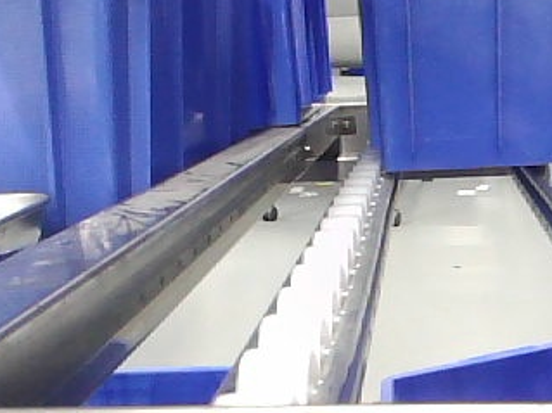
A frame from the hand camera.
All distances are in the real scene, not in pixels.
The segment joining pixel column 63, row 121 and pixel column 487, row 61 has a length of 13.2 inches.
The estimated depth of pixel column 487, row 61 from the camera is 25.5 inches.
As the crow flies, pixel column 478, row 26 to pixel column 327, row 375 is 16.7 inches.
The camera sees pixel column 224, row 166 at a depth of 25.2 inches.
